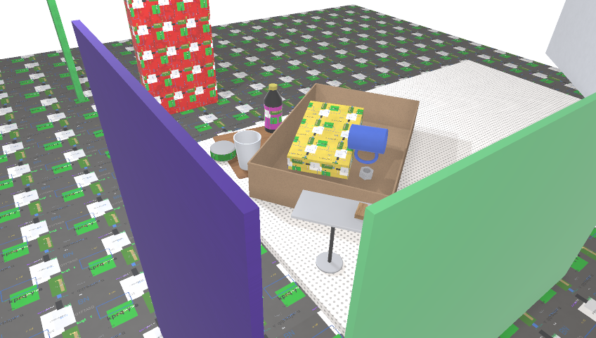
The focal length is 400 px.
Range to the point at [446, 288]? Give it in m. Number only.
1.0

Based on this photo, what's the distance between the cup at pixel [246, 148] and the mug at pixel [367, 141]? Give it in m. Number only.
0.4

How far does the camera sit from the nut at pixel [366, 172]? Give it in m. Number only.
1.3

how far past the point at [303, 191] is the cup at pixel [246, 148], depth-wise
Give it in m. Number only.
0.3

